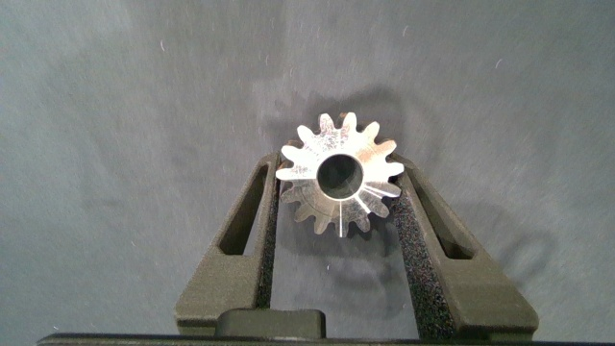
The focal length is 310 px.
Give the 3D distance separating the surface at column 559, row 287 and the surface at column 504, row 277. Give it in centimetres. Return JSON.
Answer: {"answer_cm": 11.1}
20 cm — is the surface at column 559, row 287 closer than that to the camera? Return JSON.
Answer: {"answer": true}
What's the distance between the surface at column 427, row 279 and the surface at column 598, row 272 in centimetres? Return JSON.
Answer: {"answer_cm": 12.6}
Farther one, the surface at column 34, row 237 or the surface at column 504, row 277? Return JSON.
Answer: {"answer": "surface at column 34, row 237"}
Depth estimate for the surface at column 211, row 190, please. Give it in centimetres. Return JSON.
Answer: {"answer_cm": 14.3}
